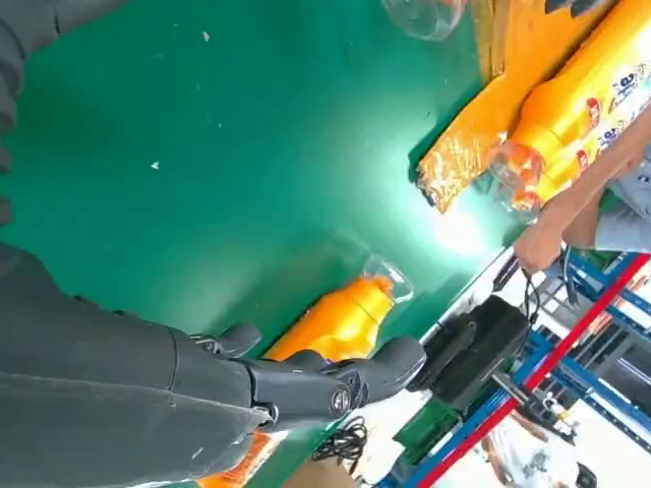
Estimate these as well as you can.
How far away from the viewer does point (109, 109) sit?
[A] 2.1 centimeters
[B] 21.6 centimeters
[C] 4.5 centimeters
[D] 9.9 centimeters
B
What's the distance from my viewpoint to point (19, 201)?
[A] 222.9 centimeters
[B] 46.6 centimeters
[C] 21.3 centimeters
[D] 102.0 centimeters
C
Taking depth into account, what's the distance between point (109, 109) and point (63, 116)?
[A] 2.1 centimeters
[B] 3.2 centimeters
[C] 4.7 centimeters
A
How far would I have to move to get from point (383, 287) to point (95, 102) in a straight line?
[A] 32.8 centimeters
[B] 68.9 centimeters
A
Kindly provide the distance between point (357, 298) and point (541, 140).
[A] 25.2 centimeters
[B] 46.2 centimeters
A
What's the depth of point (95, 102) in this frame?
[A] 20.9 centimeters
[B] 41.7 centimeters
A
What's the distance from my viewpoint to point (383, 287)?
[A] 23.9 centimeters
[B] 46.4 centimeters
B
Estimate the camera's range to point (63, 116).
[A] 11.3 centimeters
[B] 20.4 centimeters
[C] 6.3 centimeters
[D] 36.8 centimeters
B
